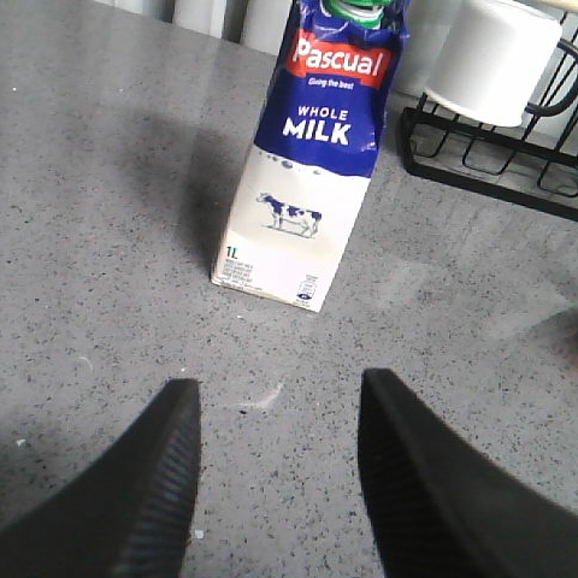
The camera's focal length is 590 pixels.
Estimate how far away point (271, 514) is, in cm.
27.2
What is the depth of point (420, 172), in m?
0.564
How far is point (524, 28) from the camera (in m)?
0.463
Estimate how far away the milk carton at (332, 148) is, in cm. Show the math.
True size ≈ 6.4 cm
Edge pixels: (258, 126), (375, 161)
Size in the image = √((375 − 258)² + (161 − 126)²) = 122 px
Distance = focal length × true size ÷ size in the image = 590 × 6.4 ÷ 122 = 31.0 cm
